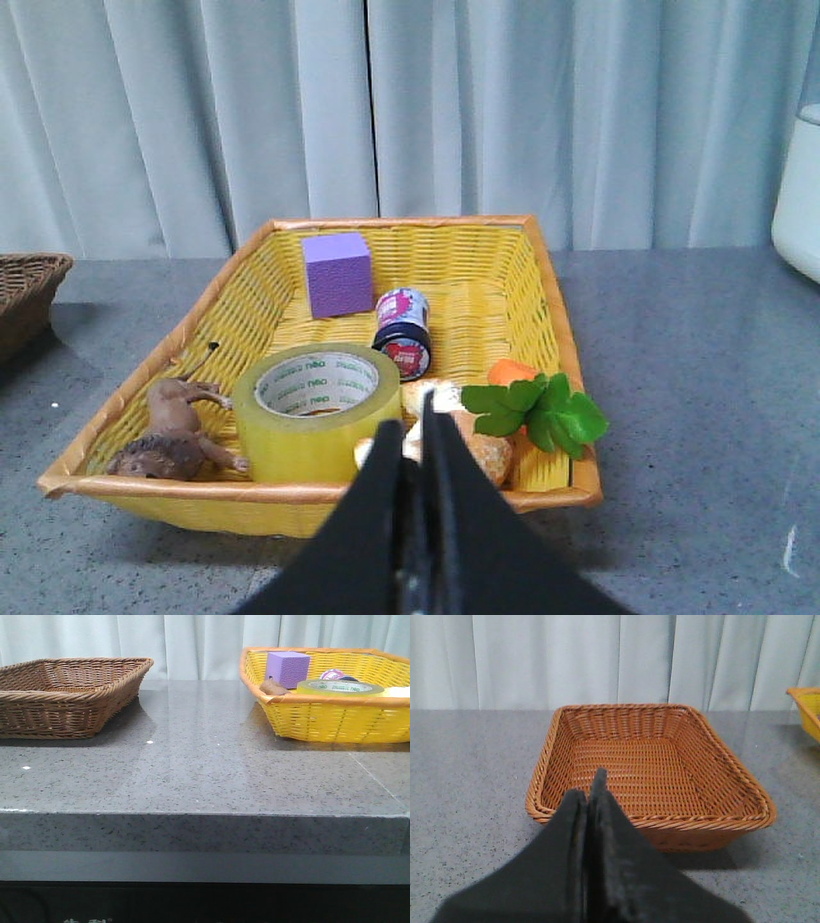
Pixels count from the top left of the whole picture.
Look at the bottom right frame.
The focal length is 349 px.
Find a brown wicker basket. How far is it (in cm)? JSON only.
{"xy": [648, 769], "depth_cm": 51.2}
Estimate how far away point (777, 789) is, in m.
0.484
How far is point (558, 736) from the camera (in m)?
0.533
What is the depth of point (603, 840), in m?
0.080
